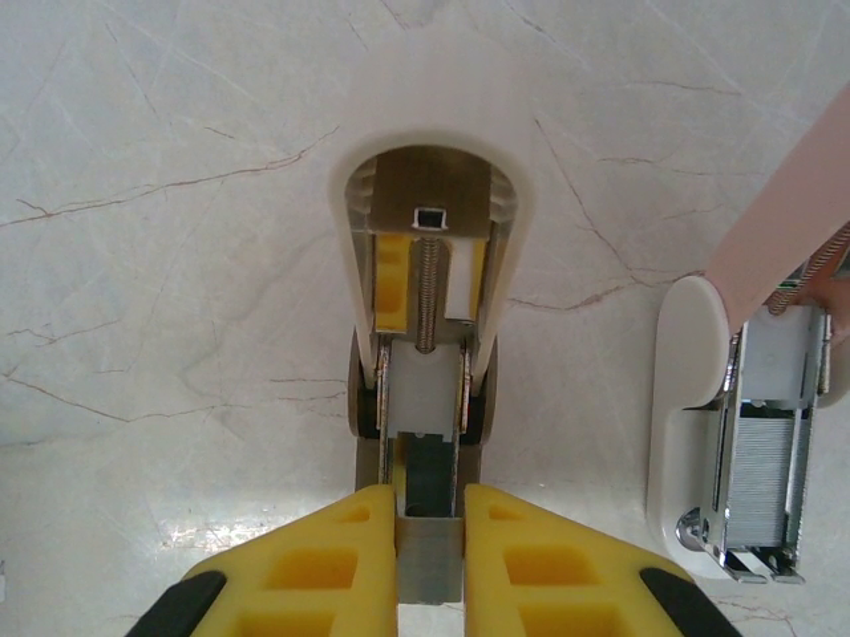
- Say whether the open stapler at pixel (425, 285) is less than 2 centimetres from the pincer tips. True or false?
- false
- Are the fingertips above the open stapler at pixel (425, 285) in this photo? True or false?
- false
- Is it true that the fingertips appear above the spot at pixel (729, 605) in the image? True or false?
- true
